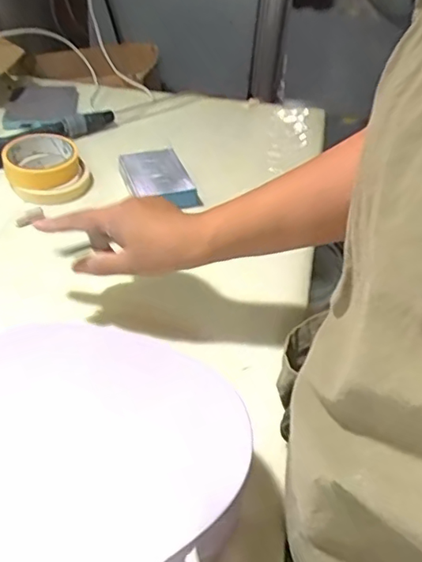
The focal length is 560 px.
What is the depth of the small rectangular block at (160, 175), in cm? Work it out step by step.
Edges: (119, 156), (202, 205)
True span ≈ 11.3 cm
Apparent span = √((202 − 119)² + (205 − 156)²) = 96 px
Depth = focal length × true span / apparent span = 560 × 11.3 / 96 = 65.9 cm
